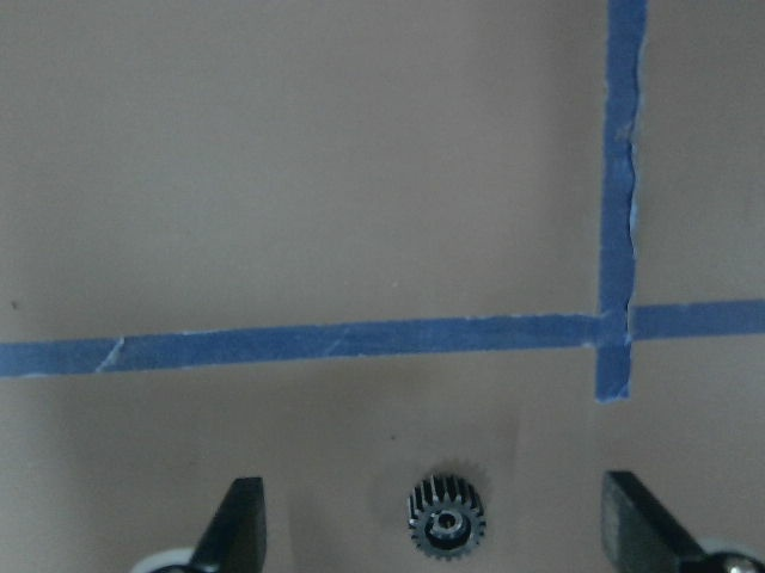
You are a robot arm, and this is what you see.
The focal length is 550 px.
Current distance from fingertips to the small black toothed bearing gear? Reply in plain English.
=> The small black toothed bearing gear is located 1.2 centimetres from the end effector's fingertips.
